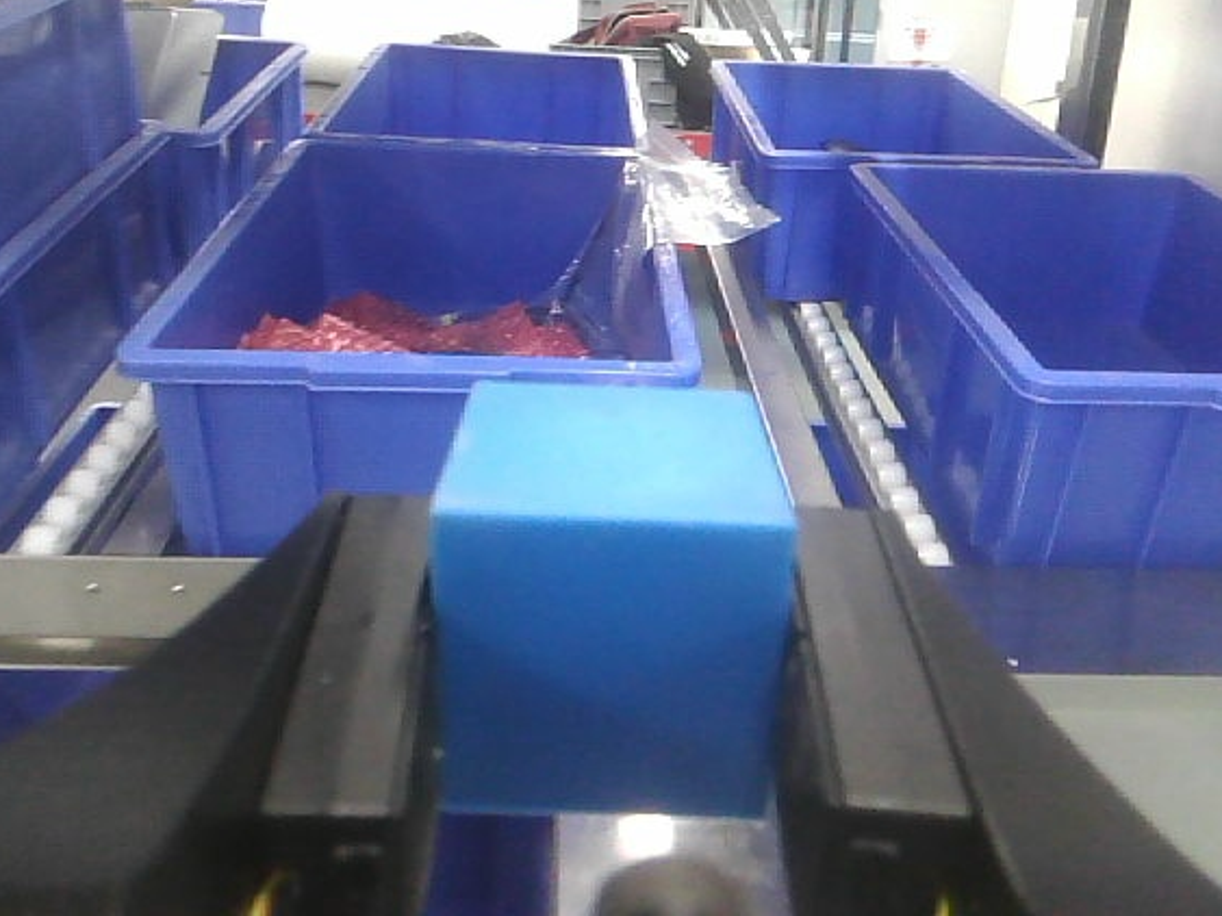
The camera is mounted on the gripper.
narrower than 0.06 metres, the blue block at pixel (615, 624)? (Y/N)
Y
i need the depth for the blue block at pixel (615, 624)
It's 100 millimetres away.
